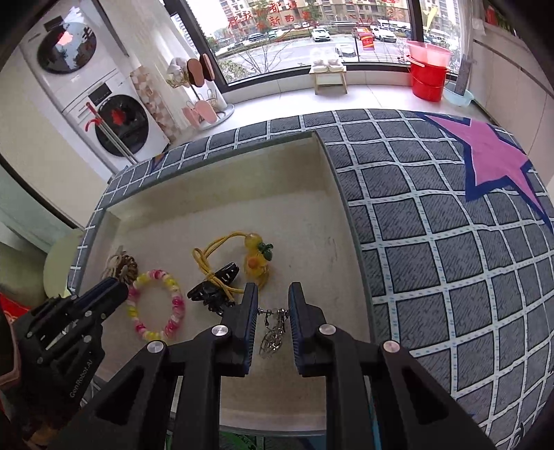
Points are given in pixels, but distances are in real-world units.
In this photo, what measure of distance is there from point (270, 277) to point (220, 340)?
0.079 metres

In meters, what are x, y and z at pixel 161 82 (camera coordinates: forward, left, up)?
(1.182, 0.862, 1.207)

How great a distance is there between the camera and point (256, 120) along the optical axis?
4.376 feet

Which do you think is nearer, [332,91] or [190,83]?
[190,83]

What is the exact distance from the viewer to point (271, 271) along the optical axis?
0.149 m

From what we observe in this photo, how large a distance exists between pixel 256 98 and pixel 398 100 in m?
1.150

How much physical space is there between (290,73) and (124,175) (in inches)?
64.31

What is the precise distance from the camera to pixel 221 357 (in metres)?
0.065

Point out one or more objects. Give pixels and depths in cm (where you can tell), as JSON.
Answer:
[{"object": "pink star", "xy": [495, 162]}, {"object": "silver earring", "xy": [273, 332], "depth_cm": 12.5}, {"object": "mat", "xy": [432, 225], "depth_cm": 12.9}]

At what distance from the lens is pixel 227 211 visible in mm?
189

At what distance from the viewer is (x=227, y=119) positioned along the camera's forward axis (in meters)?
1.477

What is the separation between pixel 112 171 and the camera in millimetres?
1077

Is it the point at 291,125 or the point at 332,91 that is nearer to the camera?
the point at 291,125

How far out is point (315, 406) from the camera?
95 millimetres

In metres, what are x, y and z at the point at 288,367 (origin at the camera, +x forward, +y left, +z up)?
(0.113, -0.010, -0.081)

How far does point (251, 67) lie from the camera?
54.35 inches

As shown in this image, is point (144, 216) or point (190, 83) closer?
point (144, 216)

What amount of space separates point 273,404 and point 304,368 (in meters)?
0.071
